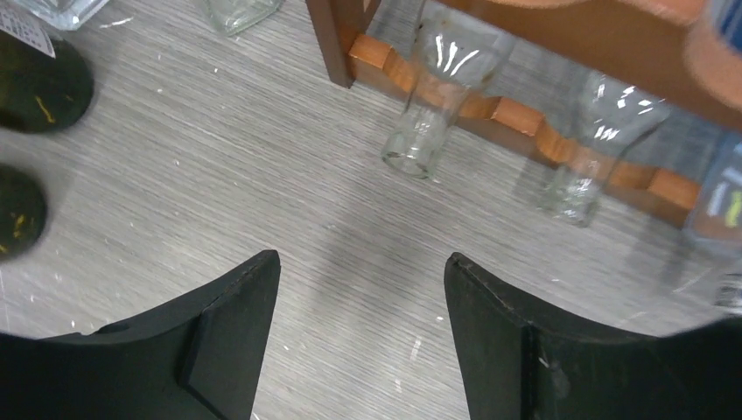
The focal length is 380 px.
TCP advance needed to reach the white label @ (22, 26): 141 mm
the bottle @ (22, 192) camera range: 246 mm
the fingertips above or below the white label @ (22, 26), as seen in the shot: below
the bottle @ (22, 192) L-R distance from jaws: 223 mm left
